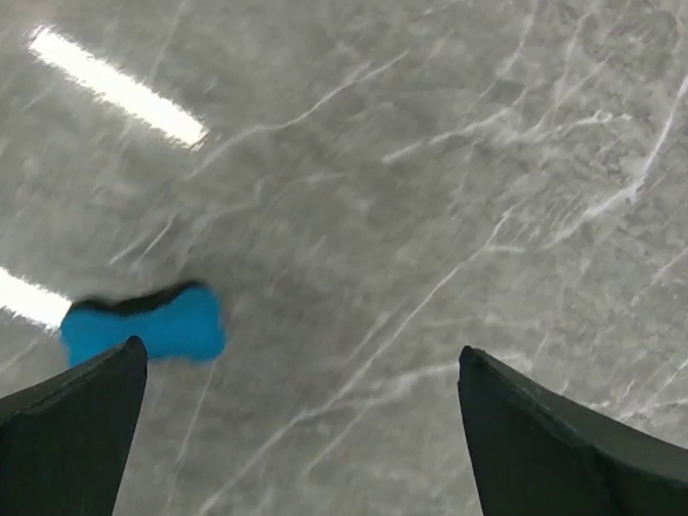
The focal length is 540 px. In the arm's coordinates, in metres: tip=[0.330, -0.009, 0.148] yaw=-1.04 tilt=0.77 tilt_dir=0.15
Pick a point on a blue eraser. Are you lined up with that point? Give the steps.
Blue eraser: at (176, 319)
Going straight down, the gripper lands at: (222, 280)
Offset right in the picture ~ -0.025 m
Offset up in the picture ~ -0.014 m
Picture right, in the arm's axes = (cos(yaw), sin(yaw)) = (cos(-1.04), sin(-1.04)) = (0.506, -0.862)
Picture up, in the arm's axes = (-sin(yaw), cos(yaw)) = (0.862, 0.506)
Move = offset right * picture right + offset up * picture up = -0.025 * (0.506, -0.862) + (-0.014) * (0.862, 0.506) = (-0.025, 0.014) m
New position = tip + move = (0.330, -0.009) + (-0.025, 0.014) = (0.305, 0.005) m
Distance to move = sqrt((-0.025)**2 + 0.014**2) = 0.029 m
Lined up (within 0.02 m)? 0.029 >= 0.02, so no
